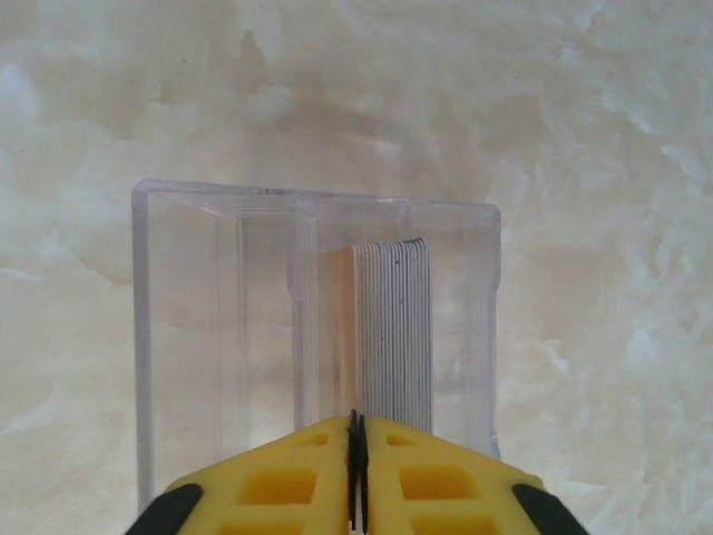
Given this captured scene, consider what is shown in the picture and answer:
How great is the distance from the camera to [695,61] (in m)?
0.219

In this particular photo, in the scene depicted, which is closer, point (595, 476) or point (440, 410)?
point (440, 410)

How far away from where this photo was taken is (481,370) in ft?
0.607

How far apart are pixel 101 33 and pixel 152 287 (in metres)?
0.086

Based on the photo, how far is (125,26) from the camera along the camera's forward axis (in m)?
0.147

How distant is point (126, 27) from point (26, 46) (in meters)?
0.031

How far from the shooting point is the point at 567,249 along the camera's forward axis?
0.197 meters

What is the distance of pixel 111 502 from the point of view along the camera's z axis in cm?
14.6

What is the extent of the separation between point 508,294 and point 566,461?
3.25 inches

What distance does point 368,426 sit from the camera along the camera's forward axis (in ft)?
0.274

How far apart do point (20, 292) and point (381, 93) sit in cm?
14.4

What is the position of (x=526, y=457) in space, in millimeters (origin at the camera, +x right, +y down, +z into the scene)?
(75, 81, 191)

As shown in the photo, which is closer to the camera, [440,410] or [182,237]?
[182,237]

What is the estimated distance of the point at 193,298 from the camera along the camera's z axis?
0.503ft

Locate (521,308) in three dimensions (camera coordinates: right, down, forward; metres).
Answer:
(0.072, 0.016, 0.190)

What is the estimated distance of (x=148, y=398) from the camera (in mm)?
149

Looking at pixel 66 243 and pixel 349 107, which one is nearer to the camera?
pixel 66 243

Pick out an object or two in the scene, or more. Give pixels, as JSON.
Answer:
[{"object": "clear plastic box", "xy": [312, 195]}, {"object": "orange-yellow card", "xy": [340, 329]}]
